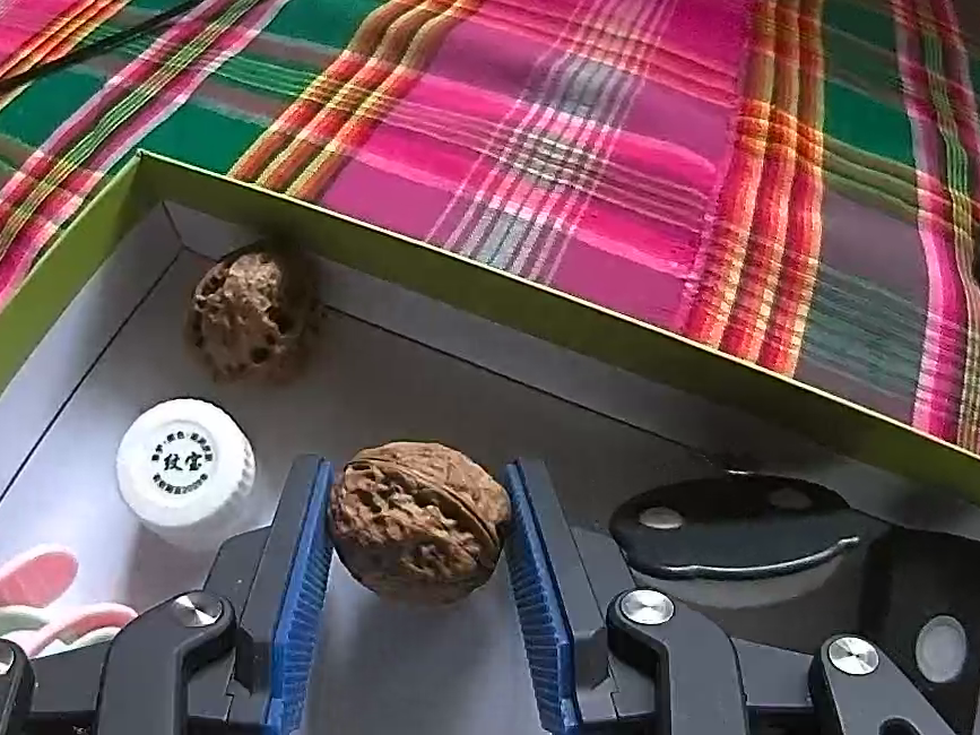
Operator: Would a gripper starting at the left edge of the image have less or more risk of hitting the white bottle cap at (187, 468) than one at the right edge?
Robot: more
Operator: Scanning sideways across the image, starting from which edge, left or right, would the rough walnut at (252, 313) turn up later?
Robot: right
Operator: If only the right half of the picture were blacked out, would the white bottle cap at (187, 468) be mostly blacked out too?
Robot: no
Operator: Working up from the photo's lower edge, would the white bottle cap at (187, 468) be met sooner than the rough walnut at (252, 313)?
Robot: yes
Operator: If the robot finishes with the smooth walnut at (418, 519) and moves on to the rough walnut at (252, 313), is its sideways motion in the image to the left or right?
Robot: left
